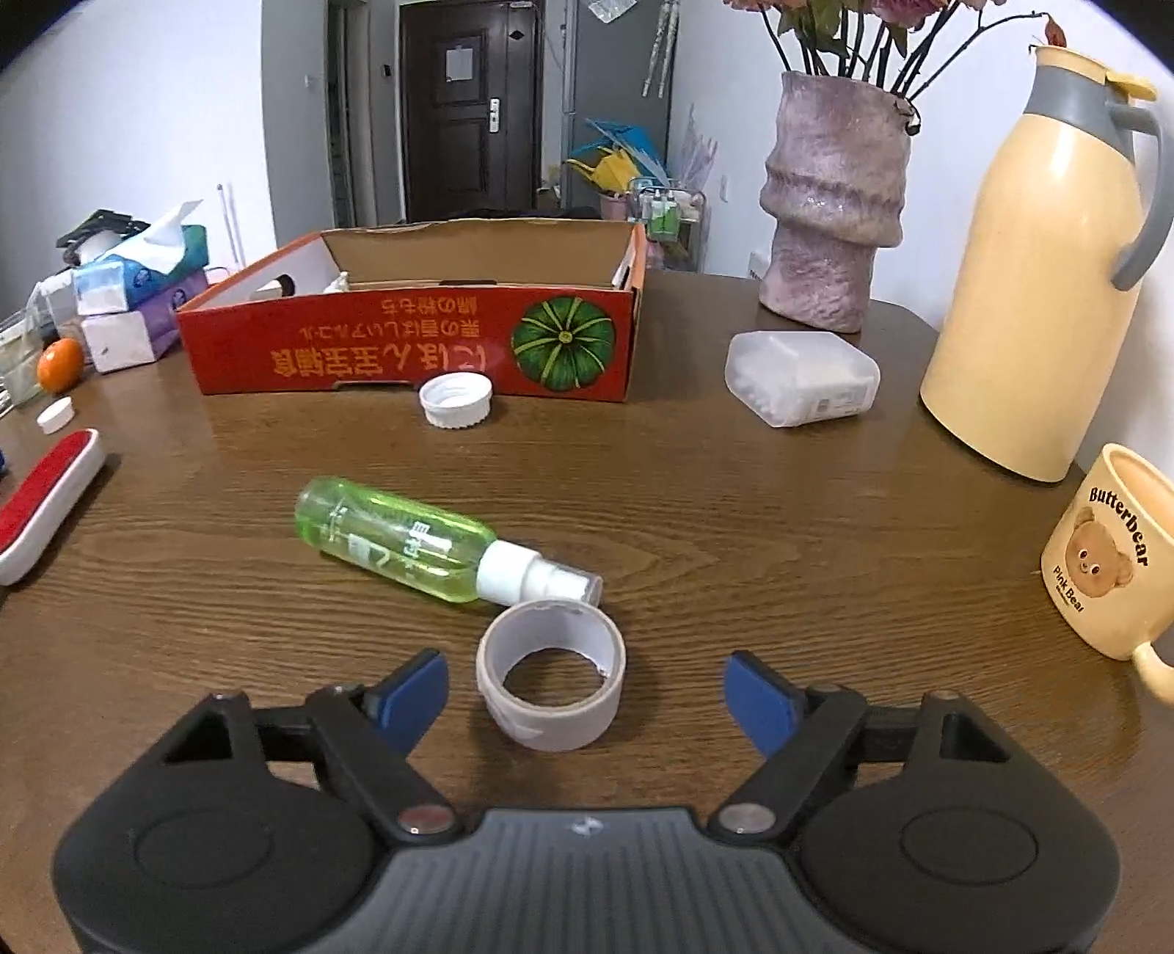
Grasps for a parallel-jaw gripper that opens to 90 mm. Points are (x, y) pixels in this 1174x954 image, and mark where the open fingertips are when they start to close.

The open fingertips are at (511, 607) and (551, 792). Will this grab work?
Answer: Yes

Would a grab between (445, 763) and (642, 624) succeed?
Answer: Yes

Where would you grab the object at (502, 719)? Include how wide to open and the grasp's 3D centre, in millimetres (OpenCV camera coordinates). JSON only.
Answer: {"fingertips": [[452, 690], [652, 684]], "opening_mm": 68, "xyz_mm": [-12, 53, 177]}

